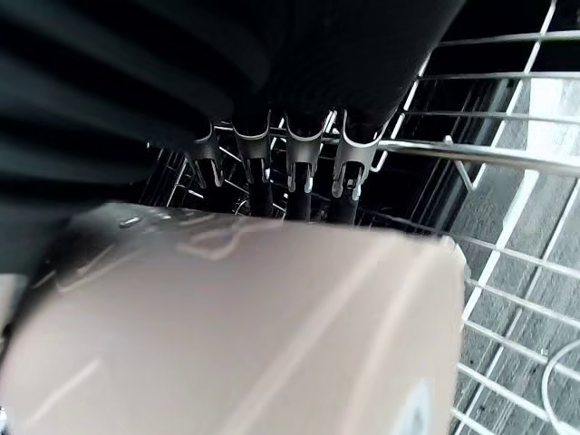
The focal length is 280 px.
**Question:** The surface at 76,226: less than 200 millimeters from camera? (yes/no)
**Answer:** yes

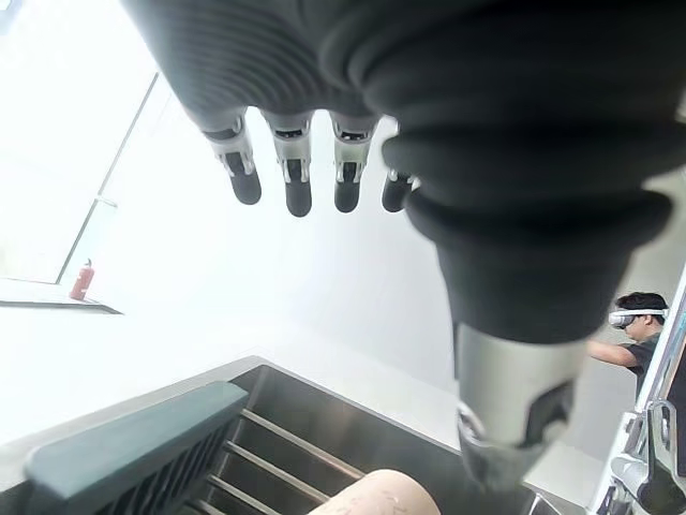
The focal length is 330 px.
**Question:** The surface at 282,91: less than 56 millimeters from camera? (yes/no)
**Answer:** no

